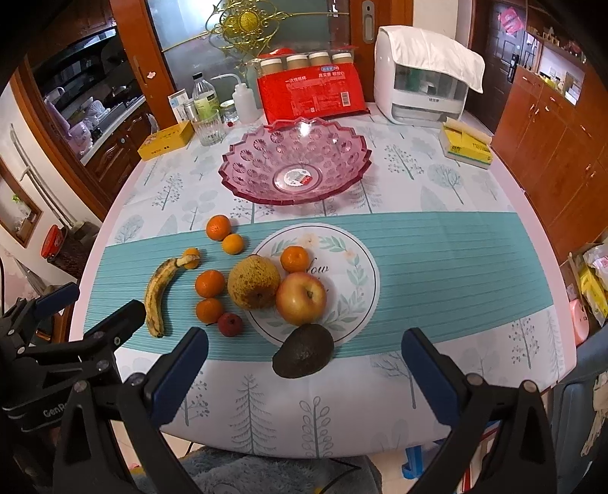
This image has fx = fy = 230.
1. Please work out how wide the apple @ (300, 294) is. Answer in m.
0.061 meters
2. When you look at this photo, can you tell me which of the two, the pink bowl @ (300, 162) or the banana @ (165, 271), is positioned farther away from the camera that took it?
the pink bowl
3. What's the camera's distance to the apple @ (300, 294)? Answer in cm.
26.3 centimeters
